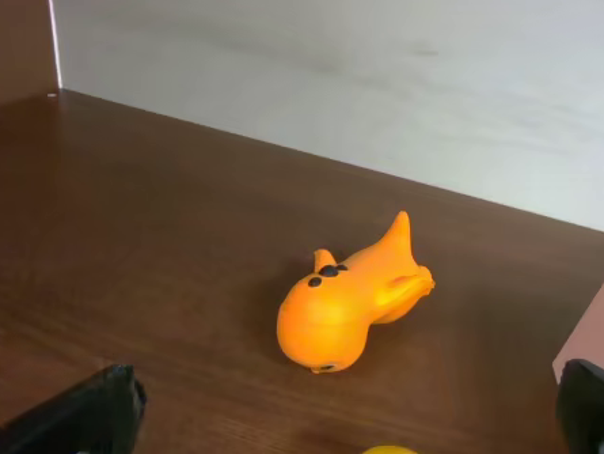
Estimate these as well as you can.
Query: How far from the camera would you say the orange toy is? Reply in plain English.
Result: The orange toy appears at a camera distance of 29.8cm.
